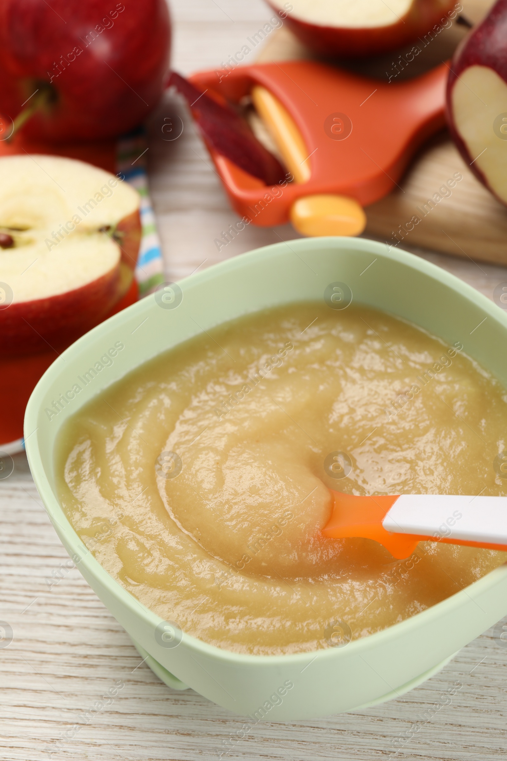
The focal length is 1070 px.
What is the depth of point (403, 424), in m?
0.319
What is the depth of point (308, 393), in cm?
32.5
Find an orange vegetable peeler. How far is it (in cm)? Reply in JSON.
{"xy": [327, 141], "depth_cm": 40.0}
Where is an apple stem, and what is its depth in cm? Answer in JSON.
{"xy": [31, 109], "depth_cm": 41.6}
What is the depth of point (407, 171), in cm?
41.4
